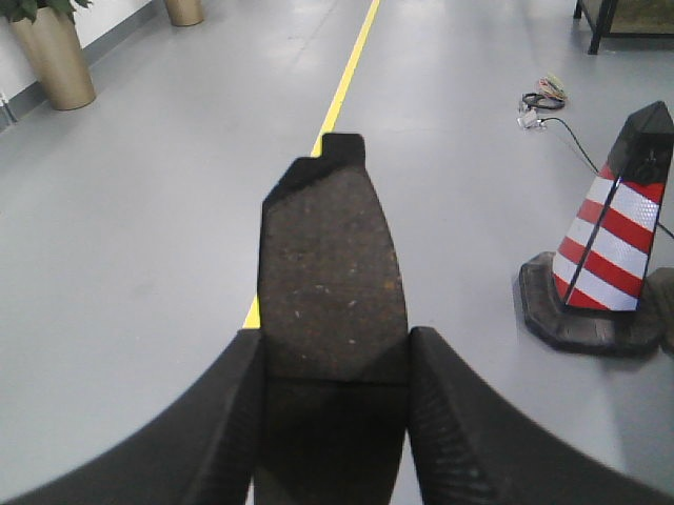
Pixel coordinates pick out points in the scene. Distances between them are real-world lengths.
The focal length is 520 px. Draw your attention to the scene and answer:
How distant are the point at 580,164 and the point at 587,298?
902 mm

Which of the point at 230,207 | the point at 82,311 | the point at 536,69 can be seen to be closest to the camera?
the point at 82,311

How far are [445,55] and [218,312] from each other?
215.9 centimetres

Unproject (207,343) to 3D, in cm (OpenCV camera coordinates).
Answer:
(-37.5, 31.6, 152.1)

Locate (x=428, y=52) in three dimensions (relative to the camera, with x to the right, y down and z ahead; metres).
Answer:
(0.541, -1.088, 3.076)

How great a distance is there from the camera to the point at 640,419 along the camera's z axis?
1.277 metres

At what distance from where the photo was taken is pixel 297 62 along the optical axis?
3091 mm

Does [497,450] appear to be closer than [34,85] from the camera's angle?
Yes

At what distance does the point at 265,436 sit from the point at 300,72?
119.38 inches

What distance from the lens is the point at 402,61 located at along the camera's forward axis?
2.993 m

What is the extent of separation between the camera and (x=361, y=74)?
9.525 feet

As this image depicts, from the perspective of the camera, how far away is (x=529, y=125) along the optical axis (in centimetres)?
236.2

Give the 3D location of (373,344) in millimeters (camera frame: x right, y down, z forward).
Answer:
(8, 25, 118)

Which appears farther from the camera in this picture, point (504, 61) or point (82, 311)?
point (504, 61)

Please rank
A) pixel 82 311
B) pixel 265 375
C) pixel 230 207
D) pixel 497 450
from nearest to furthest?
pixel 497 450 < pixel 265 375 < pixel 82 311 < pixel 230 207

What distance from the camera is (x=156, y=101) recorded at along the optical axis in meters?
2.818

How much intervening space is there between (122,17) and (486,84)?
2468 millimetres

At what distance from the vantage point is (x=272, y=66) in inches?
121.18

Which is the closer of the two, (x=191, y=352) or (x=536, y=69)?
(x=191, y=352)

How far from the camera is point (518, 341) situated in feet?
4.835

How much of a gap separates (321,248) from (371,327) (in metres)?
0.025

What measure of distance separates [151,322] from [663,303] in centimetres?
151.5

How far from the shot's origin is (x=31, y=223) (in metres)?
2.045
